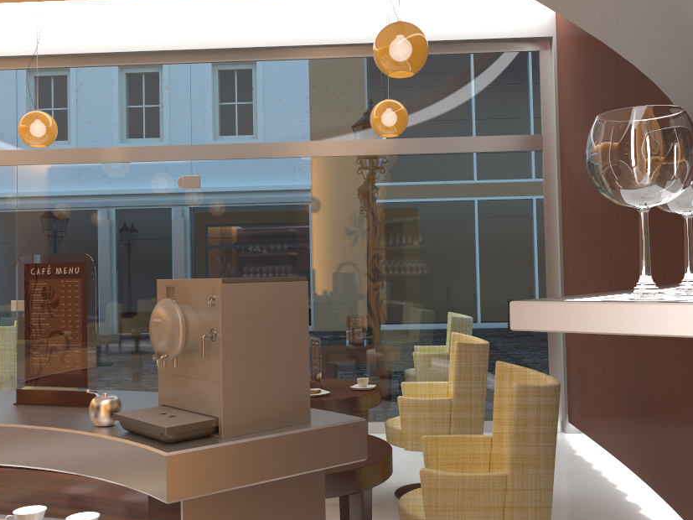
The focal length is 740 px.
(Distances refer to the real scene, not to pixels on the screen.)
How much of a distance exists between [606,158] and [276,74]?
243 inches

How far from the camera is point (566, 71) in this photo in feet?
20.8

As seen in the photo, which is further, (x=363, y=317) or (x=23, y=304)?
(x=363, y=317)

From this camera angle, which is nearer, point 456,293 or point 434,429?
point 434,429

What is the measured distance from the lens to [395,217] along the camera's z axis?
6.72 m

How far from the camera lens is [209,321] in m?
1.61

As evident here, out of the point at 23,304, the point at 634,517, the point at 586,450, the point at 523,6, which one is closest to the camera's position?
the point at 23,304

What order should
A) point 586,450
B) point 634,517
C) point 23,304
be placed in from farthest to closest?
point 586,450 → point 634,517 → point 23,304

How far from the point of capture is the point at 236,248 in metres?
6.75

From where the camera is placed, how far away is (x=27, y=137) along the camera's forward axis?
5734mm

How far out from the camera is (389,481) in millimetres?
5174

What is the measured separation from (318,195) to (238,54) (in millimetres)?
1494

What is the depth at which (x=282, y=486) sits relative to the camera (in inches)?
67.6

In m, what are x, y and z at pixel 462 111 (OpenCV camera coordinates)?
(1.05, -1.34, 6.72)

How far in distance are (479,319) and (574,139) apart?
5.76 ft

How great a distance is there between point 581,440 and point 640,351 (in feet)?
6.04

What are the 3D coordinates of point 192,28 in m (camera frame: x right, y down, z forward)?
(-1.40, -2.11, 6.70)

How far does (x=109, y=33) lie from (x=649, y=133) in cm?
668

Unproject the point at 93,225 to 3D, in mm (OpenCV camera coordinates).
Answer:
(-2332, -320, 6779)

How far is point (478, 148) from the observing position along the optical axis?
22.0ft

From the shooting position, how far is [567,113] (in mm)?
6321

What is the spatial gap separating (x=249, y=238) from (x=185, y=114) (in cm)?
129

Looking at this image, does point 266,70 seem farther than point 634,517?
Yes
